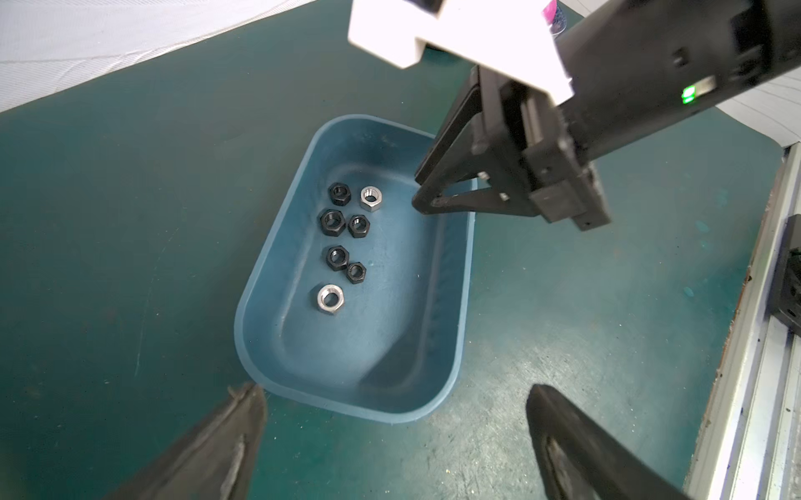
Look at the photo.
> The silver nut at (371, 200) is on the left or the right of the end effector?
Left
> Does the hand's line of travel pass the dark nut at (332, 219) at a distance of 3 cm or less?
No
> Would the gripper have to move left or right to meet the black nut at (338, 256)?
Left
> What's the forward offset of the dark nut at (332, 219) from the fingertips along the tool axis, in centimeters?
21.1 cm
